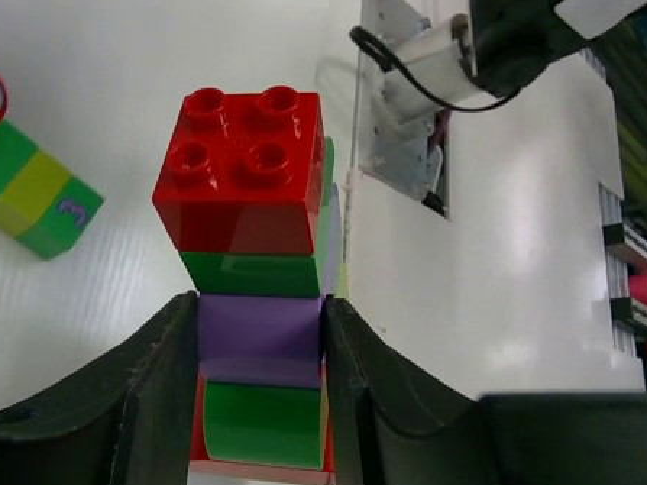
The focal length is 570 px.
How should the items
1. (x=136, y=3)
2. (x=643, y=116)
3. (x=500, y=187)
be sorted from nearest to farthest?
(x=136, y=3)
(x=500, y=187)
(x=643, y=116)

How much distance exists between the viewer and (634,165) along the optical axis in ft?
11.933

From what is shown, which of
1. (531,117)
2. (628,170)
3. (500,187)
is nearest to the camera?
(500,187)

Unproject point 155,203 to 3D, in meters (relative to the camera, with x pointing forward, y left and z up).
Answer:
(0.114, 0.034, 0.008)

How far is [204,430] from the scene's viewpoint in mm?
153

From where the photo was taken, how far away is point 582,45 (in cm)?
40.0

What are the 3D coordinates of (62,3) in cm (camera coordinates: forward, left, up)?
(30.5, 14.5, 13.3)

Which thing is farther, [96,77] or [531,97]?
[531,97]

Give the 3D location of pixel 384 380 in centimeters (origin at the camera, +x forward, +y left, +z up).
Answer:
(9.0, -0.9, -2.2)

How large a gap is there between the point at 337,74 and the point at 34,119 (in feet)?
0.845

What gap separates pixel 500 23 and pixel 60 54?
0.934 feet

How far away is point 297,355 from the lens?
0.470 feet

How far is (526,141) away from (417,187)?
0.846 ft

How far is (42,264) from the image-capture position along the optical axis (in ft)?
0.887

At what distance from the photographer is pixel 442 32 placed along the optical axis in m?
0.449

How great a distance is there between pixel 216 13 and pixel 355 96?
0.141m

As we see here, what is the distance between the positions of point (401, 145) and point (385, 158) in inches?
1.16

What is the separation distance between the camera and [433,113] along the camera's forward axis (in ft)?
1.733

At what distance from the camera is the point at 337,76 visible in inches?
18.41

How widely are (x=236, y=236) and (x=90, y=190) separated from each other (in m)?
0.172

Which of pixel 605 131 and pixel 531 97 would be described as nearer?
pixel 531 97

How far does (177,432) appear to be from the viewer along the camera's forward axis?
11.2 centimetres

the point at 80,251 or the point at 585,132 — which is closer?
the point at 80,251
